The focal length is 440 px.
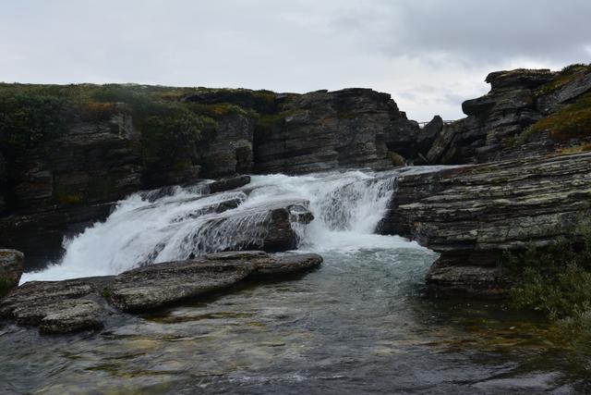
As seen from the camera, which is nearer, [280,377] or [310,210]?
[280,377]

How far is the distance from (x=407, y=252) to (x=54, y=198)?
93.6ft

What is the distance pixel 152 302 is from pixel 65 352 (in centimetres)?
389

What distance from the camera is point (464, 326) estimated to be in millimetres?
12086

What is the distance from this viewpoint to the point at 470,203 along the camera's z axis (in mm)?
16234

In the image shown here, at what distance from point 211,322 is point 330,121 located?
137 feet

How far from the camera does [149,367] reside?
10.4m

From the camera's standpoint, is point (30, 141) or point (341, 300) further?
point (30, 141)

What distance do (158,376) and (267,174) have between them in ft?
133

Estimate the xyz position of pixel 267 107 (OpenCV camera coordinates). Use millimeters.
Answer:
(-3615, -11498, 56875)

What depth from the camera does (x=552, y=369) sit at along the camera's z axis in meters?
8.81

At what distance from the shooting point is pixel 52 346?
12.9m

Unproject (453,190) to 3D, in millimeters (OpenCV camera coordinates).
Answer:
(6238, -291, 17453)

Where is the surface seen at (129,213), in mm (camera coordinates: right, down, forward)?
(-12685, 1201, 33906)

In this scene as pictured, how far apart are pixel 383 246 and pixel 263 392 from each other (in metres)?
17.3

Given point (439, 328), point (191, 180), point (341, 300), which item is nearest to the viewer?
point (439, 328)

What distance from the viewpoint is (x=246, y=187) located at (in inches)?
1460

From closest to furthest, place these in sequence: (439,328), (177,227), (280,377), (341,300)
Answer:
(280,377)
(439,328)
(341,300)
(177,227)

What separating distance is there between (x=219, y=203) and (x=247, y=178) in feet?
34.6

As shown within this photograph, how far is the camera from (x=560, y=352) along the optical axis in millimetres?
9625

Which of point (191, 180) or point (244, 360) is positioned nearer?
point (244, 360)

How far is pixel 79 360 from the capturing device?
11.5 m

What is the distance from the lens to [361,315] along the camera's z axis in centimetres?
1373
